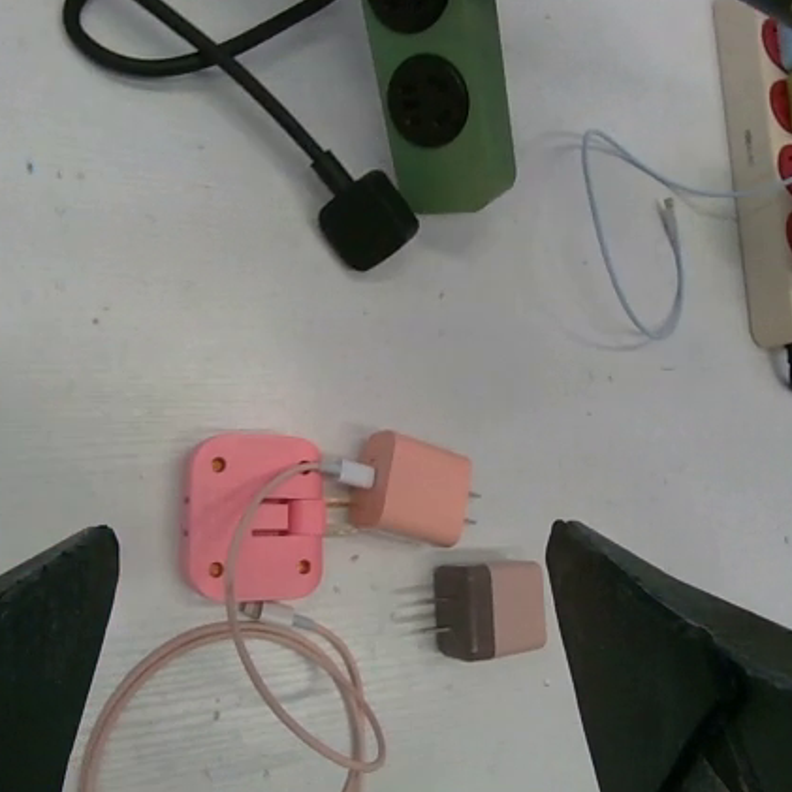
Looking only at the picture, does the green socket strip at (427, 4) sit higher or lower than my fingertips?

In the picture, the green socket strip at (427, 4) appears higher than the fingertips.

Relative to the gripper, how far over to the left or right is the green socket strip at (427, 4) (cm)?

Something like 3.0 cm right.

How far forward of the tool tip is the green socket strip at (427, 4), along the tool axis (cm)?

22.5 cm from the fingertips.

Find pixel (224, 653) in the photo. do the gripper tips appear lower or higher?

In the photo, the gripper tips appear higher than pixel (224, 653).

